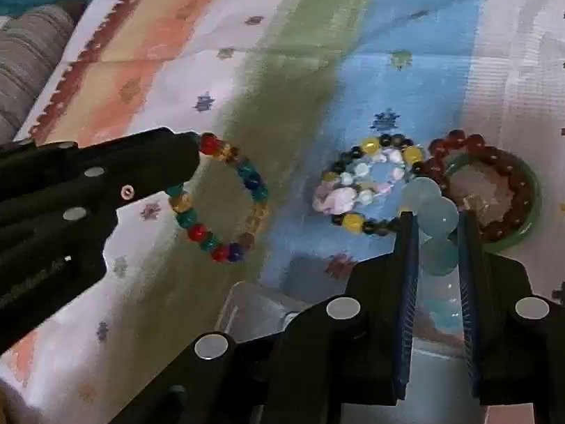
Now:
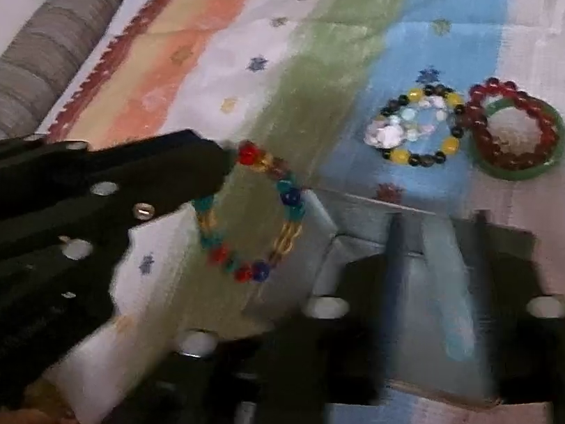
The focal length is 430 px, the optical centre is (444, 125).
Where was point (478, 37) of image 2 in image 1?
[442, 72]
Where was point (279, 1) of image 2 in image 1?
[228, 27]
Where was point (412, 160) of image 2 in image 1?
[365, 227]
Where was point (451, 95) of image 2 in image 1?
[410, 149]
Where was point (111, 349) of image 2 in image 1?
[78, 416]
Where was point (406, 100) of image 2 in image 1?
[359, 153]
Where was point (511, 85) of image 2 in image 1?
[477, 139]
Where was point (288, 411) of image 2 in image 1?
on the gripper
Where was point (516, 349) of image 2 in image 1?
on the gripper
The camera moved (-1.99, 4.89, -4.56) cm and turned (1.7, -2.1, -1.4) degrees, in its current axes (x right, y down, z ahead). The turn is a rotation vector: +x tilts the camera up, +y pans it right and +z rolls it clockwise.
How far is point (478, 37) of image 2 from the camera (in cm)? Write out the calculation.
In image 1: (442, 72)
Lens distortion: small
With the camera's turn undone = (442, 72) rotated by (-1.7, 2.1, 1.4) degrees = (459, 85)
Parallax in y = 85 − 37 = 48 px
Pixels from centre = 85 − 125 = -40 px
Depth = (focal length × move down − pixels from centre × move ahead) ÷ parallax = (430 × 4.89 − (-40) × (-4.56)) ÷ 48 = (2102.7 − 182.4) ÷ 48 = 1920.3 ÷ 48 = 40.0 cm
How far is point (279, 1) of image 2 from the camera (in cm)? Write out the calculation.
In image 1: (228, 27)
Lens distortion: too large to triangulate
Depth by eye ≈ 48.2 cm
